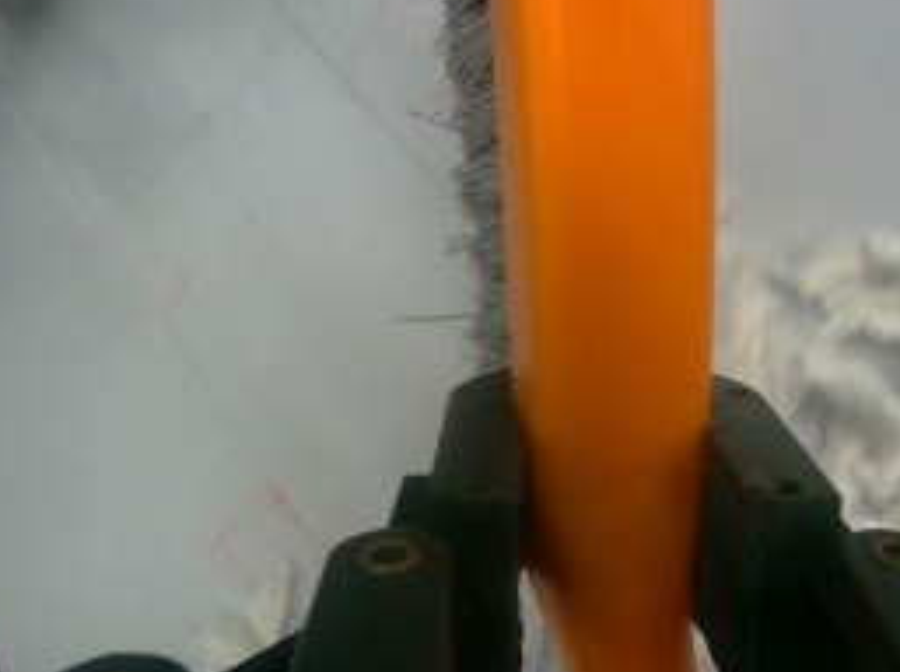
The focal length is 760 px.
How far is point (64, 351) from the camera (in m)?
0.246
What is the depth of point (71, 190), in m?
0.258
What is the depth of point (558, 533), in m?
0.091
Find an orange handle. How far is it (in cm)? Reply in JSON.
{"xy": [600, 33], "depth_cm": 7.7}
